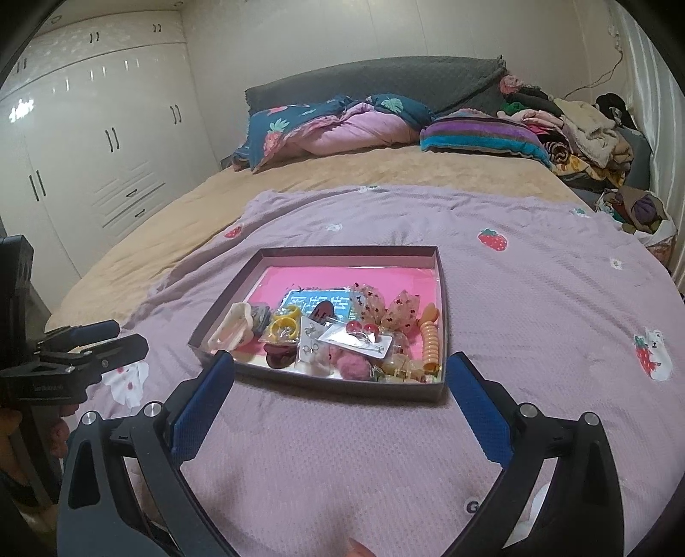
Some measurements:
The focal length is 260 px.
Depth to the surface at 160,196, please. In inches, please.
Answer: approximately 76.4 in
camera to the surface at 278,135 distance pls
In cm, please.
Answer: approximately 115.5 cm
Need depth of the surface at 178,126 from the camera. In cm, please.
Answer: approximately 193.7 cm
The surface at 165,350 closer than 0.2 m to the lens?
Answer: no
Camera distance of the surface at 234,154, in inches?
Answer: approximately 55.8 in
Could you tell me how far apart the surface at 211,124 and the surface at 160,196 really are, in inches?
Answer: approximately 39.2 in
